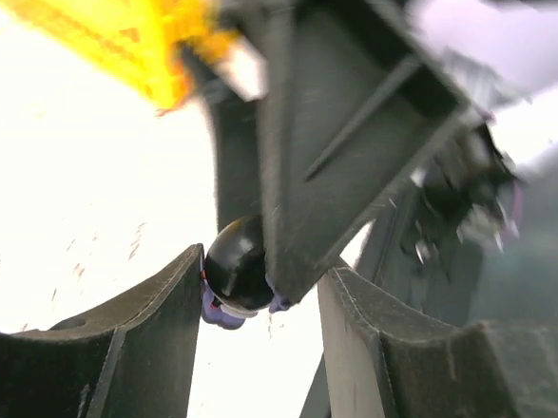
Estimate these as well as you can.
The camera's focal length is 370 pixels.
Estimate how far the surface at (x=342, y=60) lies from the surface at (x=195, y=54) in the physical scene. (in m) 0.119 metres
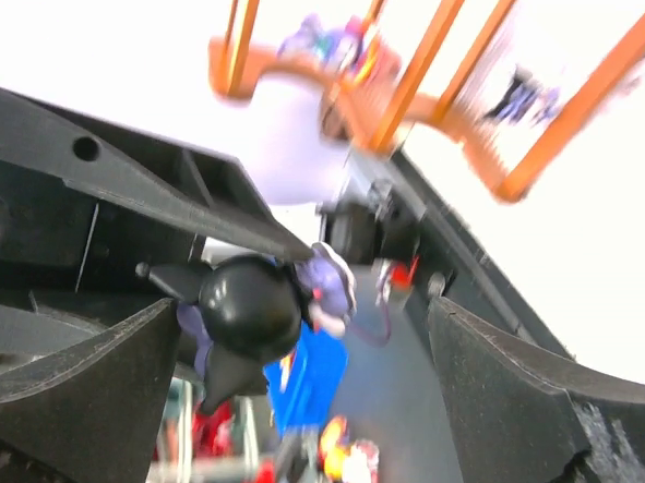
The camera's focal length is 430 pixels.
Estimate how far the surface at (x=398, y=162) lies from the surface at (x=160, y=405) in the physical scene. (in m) 0.589 metres
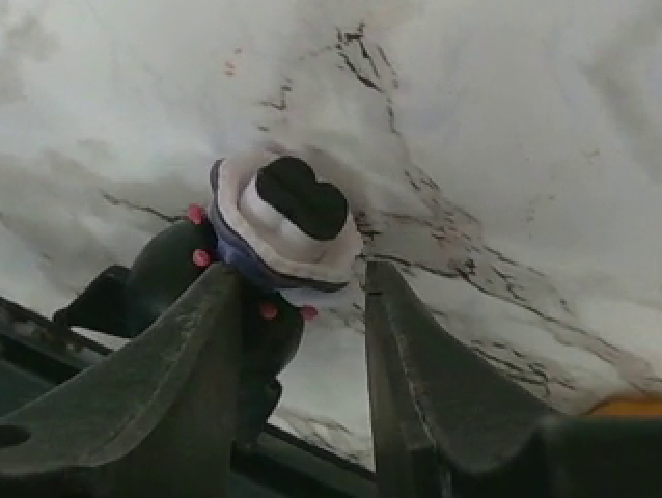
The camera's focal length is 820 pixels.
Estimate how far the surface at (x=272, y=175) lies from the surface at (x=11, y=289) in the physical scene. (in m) 0.118 metres
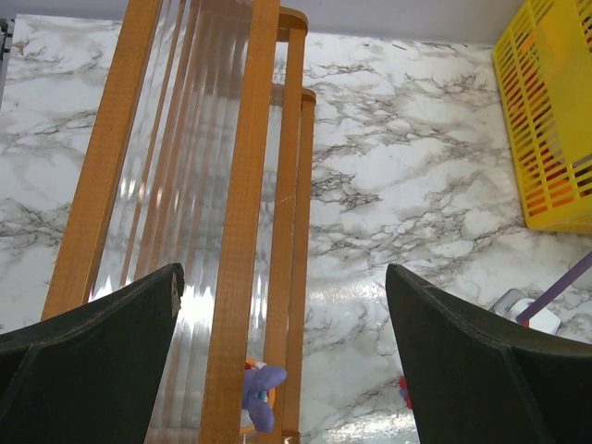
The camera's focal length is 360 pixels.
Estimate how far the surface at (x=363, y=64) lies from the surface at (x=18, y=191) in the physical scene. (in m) 0.579 metres
